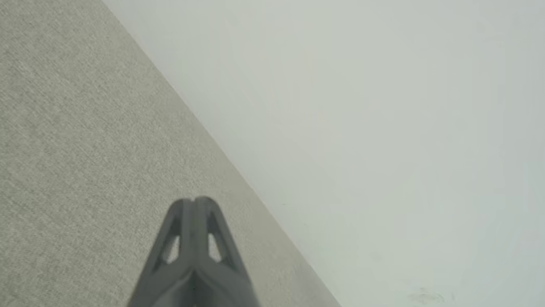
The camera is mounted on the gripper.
Between the spot at column 357, row 138 and the spot at column 8, row 163, which is further from where the shot was taken?
=> the spot at column 357, row 138
From the camera, how far is the spot at column 102, row 234?
=> approximately 22.2 centimeters
How far off is the spot at column 532, row 213 from the spot at column 208, row 120?
=> approximately 64.1 centimeters
